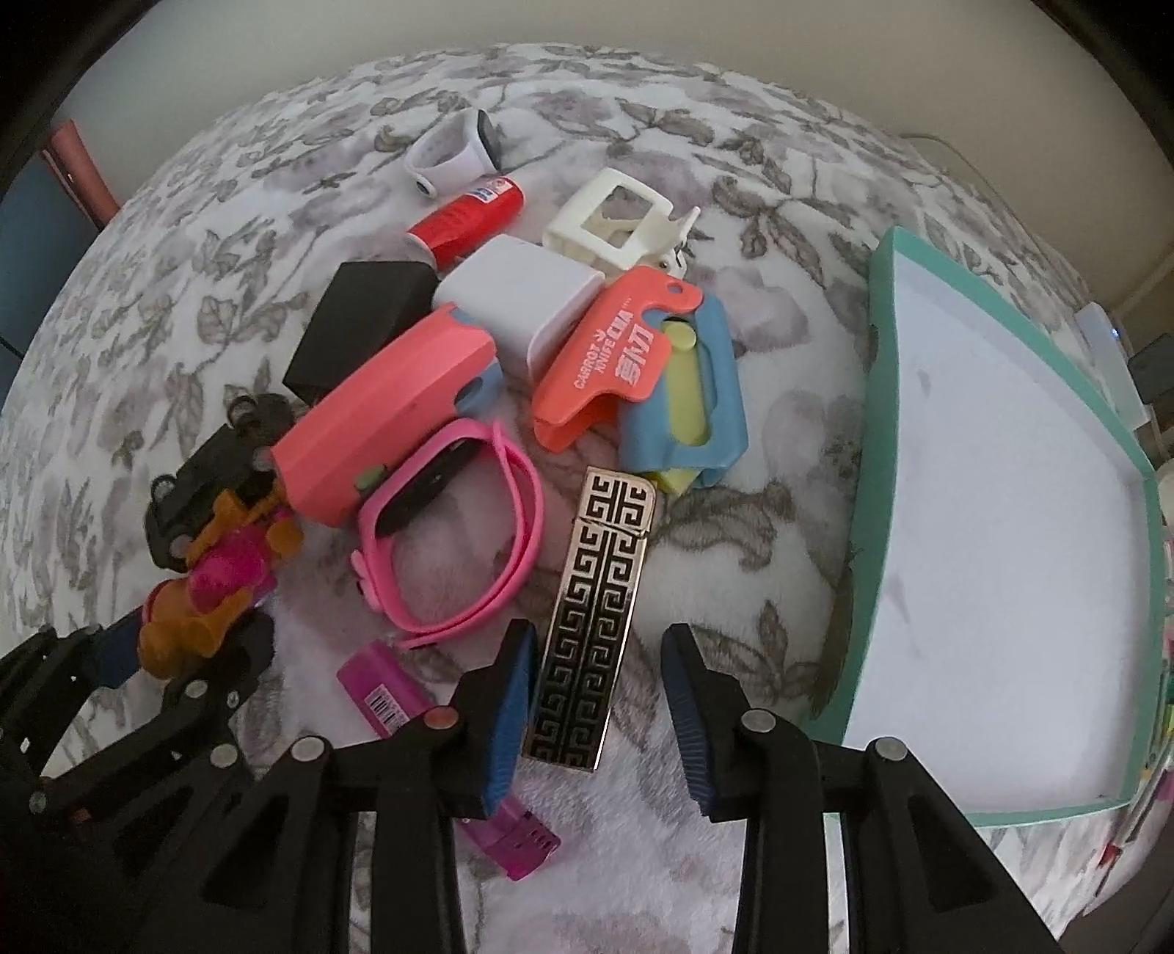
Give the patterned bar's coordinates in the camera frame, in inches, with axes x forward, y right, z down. (4.7, 0.2, -0.1)
